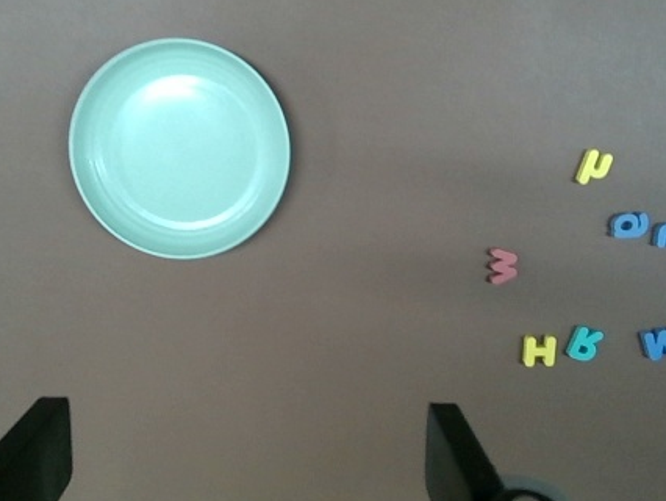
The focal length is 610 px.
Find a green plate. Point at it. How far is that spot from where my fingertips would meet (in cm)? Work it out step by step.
Where the fingertips would meet: at (249, 431), depth ~ 16.4 cm
Green plate: at (180, 140), depth ~ 56.4 cm
Ahead = object depth - fingertip depth = 56.4 - 16.4 = 40.0 cm
Right of the fingertips ~ -8.9 cm
Down from the fingertips ~ -12.0 cm
Total distance = sqrt(ahead**2 + right**2 + down**2) = sqrt(40.0**2 + (-8.9)**2 + (-12.0)**2) = 42.7 cm
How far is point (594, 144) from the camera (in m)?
0.57
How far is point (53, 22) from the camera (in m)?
0.55
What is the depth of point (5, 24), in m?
0.55
